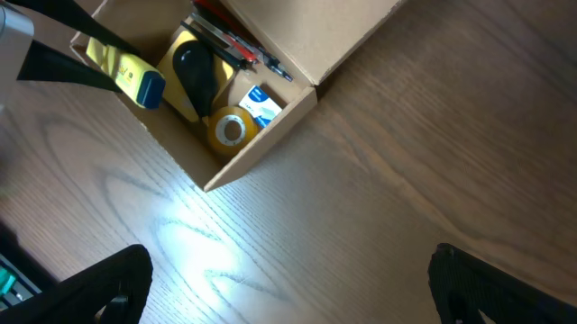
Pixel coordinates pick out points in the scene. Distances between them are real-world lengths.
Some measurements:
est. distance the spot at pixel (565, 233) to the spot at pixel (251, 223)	13.6 inches
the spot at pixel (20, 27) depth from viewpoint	4.7 inches
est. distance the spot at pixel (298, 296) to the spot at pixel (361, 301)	2.9 inches
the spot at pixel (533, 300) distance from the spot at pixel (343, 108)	11.4 inches
